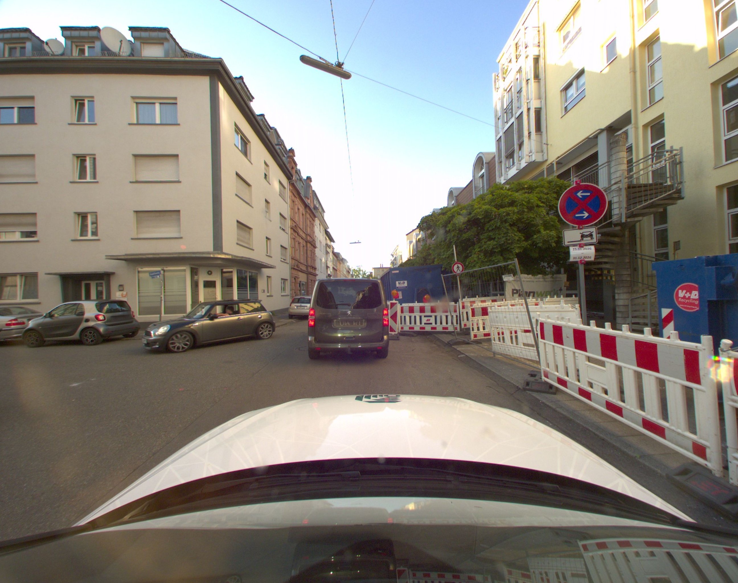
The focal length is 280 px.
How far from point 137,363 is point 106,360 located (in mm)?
1152

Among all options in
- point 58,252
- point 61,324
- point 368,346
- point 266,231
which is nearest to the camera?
point 368,346

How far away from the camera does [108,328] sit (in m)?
9.66

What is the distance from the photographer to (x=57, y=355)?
7753 mm

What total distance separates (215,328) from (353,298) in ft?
16.0

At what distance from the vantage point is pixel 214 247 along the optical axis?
13.4 metres

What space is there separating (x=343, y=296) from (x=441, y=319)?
663cm

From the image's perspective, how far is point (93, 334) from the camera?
369 inches

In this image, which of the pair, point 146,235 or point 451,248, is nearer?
point 451,248

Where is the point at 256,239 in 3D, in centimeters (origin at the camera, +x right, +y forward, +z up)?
(-770, 1802, 324)

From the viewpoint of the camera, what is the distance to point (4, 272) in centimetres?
1294

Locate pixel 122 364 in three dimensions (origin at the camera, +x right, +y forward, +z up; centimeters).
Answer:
(-591, 649, -173)

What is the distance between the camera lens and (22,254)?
42.6ft

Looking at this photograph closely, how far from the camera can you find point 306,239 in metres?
33.2

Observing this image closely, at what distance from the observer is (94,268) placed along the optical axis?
43.1ft

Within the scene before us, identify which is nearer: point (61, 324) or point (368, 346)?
point (368, 346)

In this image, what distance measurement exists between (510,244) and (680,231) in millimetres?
5272

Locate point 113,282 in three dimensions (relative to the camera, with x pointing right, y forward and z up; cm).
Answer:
(-1246, 1319, 35)

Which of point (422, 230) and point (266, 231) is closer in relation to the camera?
point (422, 230)

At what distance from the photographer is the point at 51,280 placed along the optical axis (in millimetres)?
13052

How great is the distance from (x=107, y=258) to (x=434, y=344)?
1569cm

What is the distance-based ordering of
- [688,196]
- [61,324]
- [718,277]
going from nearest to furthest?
[718,277] < [688,196] < [61,324]

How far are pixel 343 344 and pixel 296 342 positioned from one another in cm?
334
